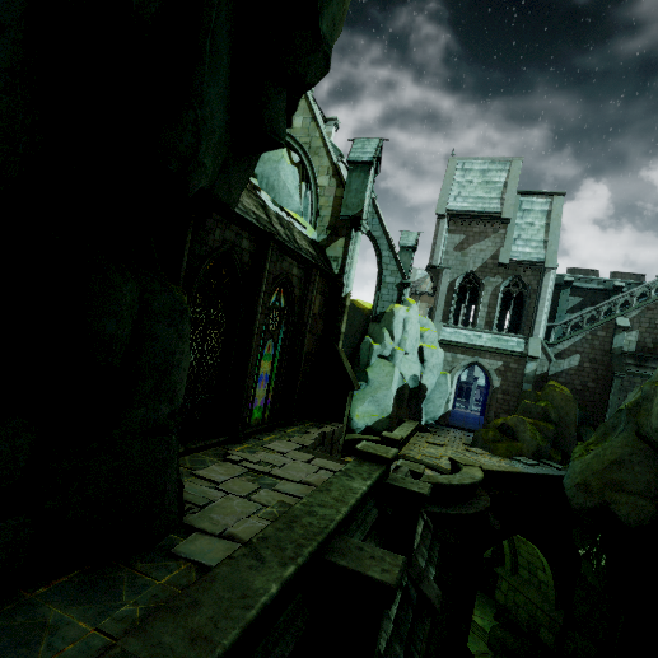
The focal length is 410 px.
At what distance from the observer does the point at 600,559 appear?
576 inches

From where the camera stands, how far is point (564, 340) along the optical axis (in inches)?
1154

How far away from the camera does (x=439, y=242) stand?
3195 centimetres

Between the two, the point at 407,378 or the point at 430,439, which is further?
the point at 407,378

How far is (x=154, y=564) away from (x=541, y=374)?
2964cm

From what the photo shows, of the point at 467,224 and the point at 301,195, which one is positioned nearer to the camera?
the point at 301,195

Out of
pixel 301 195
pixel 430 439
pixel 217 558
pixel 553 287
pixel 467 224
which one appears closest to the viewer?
pixel 217 558

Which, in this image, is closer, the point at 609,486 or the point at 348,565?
the point at 348,565

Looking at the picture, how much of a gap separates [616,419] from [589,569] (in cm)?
616

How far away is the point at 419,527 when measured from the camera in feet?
36.9

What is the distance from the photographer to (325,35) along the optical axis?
5.36 m

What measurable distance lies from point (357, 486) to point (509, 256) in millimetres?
27503

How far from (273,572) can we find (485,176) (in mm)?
34578

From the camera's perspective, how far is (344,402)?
1594cm

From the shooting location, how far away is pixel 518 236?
31106 mm

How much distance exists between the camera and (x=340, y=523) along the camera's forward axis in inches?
227

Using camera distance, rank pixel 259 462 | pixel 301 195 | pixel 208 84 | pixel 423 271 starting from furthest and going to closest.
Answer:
pixel 423 271 > pixel 301 195 > pixel 259 462 > pixel 208 84

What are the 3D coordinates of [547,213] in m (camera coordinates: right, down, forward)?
(16.54, -8.72, 31.50)

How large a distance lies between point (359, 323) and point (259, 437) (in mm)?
18198

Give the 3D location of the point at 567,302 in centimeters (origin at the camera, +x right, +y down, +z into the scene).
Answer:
(1827, -200, 3169)

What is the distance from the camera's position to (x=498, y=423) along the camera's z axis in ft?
81.8

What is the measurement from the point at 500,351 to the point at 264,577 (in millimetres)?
28404

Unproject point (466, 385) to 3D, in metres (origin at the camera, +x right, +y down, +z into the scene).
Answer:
(17.84, 7.39, 53.05)
